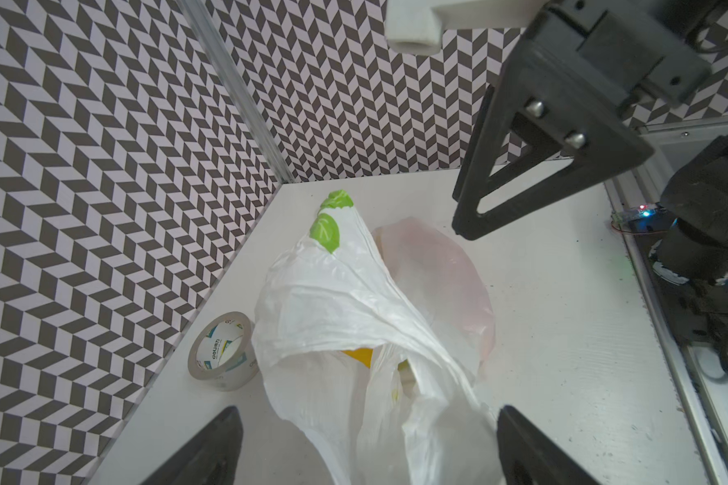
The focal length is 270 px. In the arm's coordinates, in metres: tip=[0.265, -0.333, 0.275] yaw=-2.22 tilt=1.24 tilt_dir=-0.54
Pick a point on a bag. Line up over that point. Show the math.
Bag: at (346, 300)
Spot straight below the gripper: below the picture
Gap right in the picture ≈ -0.012 m
Gap up in the picture ≈ 0.060 m
Picture right, in the arm's axes = (cos(yaw), sin(yaw)) = (cos(-2.22), sin(-2.22)) = (-0.605, -0.797)
Picture up, in the arm's axes = (-sin(yaw), cos(yaw)) = (0.797, -0.605)
Move = gap right * picture right + gap up * picture up = -0.012 * (-0.605, -0.797) + 0.060 * (0.797, -0.605) = (0.055, -0.027) m
New position = tip + move = (0.265, -0.333) + (0.055, -0.027) = (0.320, -0.360) m
Length of the move = sqrt(0.055^2 + (-0.027)^2) = 0.061 m
Lined up already (within 0.02 m)? 0.061 >= 0.02, so no
